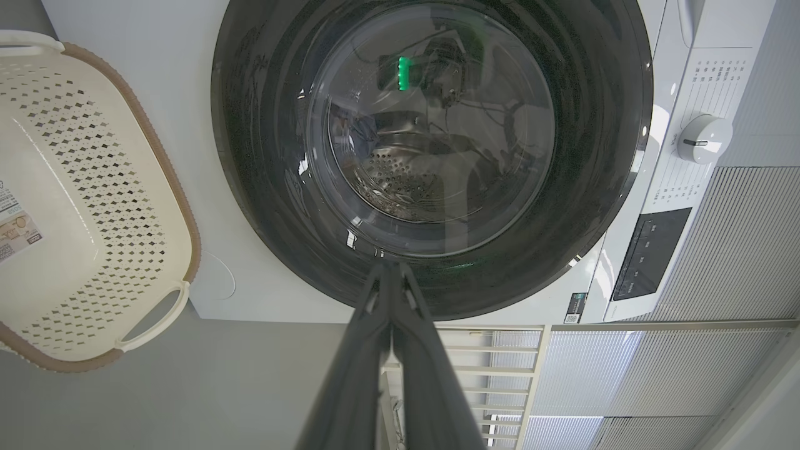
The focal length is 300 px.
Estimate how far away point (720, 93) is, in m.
0.283
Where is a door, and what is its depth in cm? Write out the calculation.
Location: (262, 156)
Edges: (221, 160), (632, 160)
Apparent size = 632 − 221 = 411 px
True size ≈ 42.1 cm
Depth = focal length × true size / apparent size = 300 × 42.1 / 411 = 30.7 cm
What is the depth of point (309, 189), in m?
0.366
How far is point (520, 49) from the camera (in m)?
0.294
